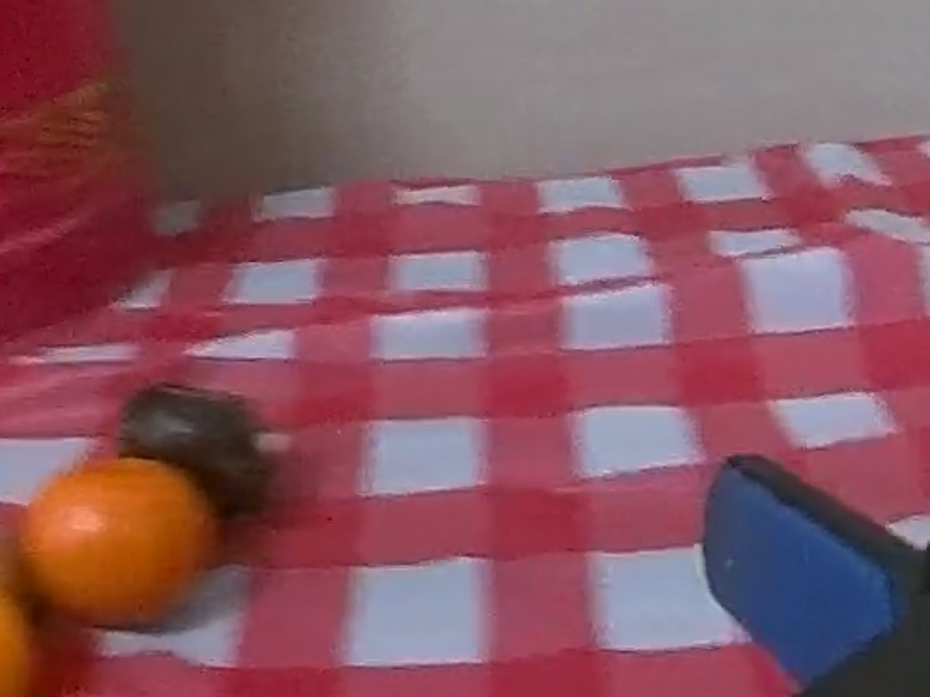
What's the camera's distance to the orange at (124, 536)? A rough figure will do. About 11 inches.
I'm curious how wide the orange at (124, 536) is. A rough figure will do. About 2 inches.
